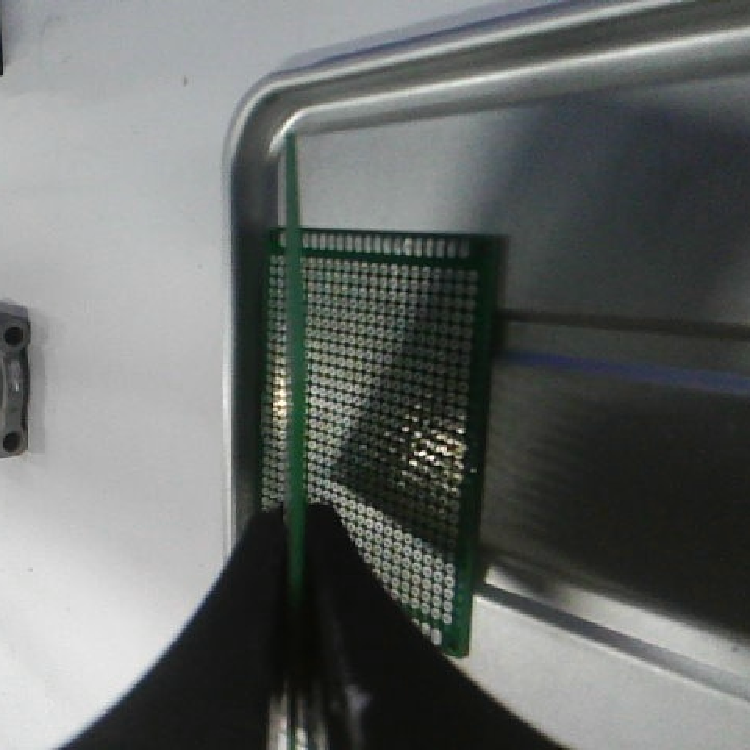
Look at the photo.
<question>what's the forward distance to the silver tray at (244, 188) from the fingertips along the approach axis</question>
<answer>about 81 millimetres</answer>
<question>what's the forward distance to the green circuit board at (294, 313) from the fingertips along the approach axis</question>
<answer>about 19 millimetres</answer>
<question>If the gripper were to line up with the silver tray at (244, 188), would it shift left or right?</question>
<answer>left</answer>
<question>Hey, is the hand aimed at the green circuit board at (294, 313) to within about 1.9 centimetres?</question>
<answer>no</answer>
